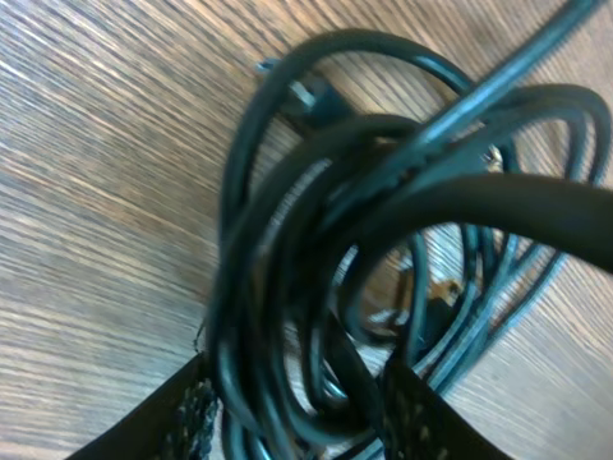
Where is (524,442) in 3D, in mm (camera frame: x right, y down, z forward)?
(147, 144, 278)

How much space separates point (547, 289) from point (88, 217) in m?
0.212

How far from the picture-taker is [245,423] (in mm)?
101

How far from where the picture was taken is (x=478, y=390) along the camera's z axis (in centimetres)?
22.0

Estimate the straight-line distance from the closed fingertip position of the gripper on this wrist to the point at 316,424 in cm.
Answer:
2.3

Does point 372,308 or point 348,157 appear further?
point 372,308

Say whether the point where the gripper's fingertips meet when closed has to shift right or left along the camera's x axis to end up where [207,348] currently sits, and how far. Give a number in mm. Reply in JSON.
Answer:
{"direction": "left", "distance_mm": 21}

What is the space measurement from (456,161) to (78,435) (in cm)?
13.1

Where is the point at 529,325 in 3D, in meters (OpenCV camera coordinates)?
(0.118, 0.050, 0.218)

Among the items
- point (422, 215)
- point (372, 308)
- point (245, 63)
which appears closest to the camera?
point (422, 215)

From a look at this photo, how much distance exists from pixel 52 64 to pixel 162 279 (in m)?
0.058

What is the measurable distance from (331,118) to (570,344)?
0.230 metres

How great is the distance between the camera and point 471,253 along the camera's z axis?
0.154 metres

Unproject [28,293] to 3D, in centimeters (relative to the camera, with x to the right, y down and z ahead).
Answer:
(-6.7, 1.5, 9.9)

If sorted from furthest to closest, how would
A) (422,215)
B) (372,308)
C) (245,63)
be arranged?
(372,308)
(245,63)
(422,215)

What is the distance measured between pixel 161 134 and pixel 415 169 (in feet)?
0.200

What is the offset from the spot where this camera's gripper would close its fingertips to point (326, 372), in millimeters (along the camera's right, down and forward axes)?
(7, 6, 21)

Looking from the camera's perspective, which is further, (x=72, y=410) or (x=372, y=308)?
(x=372, y=308)

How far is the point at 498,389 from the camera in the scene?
9.07 inches

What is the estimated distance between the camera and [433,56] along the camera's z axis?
0.120 m

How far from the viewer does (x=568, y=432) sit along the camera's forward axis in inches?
12.16

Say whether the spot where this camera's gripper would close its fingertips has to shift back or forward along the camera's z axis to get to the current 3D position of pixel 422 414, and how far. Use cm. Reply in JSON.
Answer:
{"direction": "back", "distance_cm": 2.7}

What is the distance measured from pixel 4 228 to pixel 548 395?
303mm

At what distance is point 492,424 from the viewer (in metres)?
0.244

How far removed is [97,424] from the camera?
0.122 meters

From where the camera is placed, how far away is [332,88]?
0.112 m
